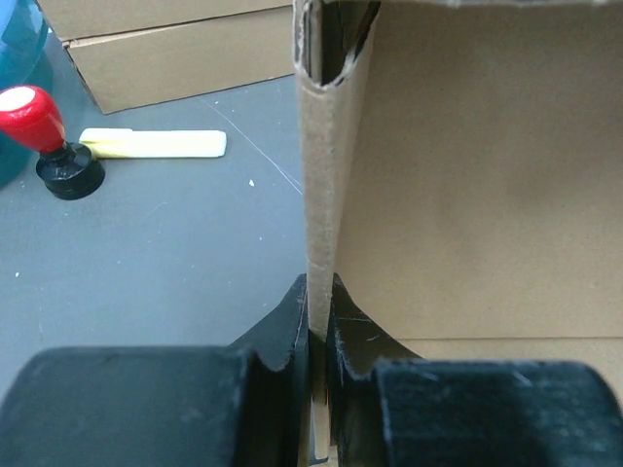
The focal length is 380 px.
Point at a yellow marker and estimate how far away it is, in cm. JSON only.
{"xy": [109, 143], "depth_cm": 29.7}
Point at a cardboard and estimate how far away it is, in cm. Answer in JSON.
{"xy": [128, 70], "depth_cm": 31.7}
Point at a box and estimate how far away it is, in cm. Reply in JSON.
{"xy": [461, 128], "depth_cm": 13.3}
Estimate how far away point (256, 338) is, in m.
0.085
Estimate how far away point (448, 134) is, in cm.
13.5
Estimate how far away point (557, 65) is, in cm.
12.0
